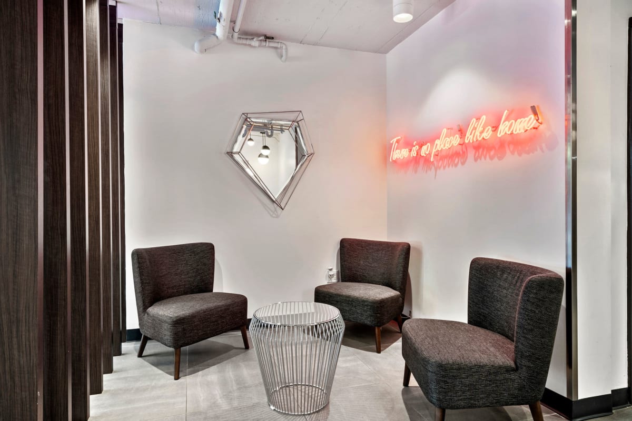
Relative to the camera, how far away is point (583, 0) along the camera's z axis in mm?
2105

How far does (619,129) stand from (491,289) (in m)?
1.21

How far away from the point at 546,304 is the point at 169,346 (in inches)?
91.9

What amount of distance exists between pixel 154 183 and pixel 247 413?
7.18ft

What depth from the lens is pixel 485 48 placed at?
9.05 feet

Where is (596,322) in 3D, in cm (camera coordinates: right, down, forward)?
(159, 64, 213)

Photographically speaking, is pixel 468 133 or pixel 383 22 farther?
pixel 383 22

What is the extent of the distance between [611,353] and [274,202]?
9.31 ft

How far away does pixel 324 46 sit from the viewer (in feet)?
13.0

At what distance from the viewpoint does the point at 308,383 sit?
2.36 metres

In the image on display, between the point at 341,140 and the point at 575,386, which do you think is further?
the point at 341,140

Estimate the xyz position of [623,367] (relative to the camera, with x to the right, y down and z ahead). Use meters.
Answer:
(1.83, 0.94, 2.23)

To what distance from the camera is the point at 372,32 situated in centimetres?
366

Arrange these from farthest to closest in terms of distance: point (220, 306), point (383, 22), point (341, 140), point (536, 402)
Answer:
1. point (341, 140)
2. point (383, 22)
3. point (220, 306)
4. point (536, 402)

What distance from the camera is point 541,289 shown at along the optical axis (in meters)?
1.81

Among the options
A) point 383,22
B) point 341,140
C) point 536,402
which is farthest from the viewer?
point 341,140

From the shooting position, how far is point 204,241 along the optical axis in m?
3.58

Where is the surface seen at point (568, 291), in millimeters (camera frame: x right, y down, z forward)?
(1414, 454, 2100)

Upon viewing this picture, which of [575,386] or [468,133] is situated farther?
[468,133]

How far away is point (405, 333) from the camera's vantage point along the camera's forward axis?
233 centimetres

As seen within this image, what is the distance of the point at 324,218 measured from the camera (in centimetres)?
399

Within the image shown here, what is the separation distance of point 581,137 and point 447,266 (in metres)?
1.43

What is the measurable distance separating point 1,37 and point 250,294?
2.85m
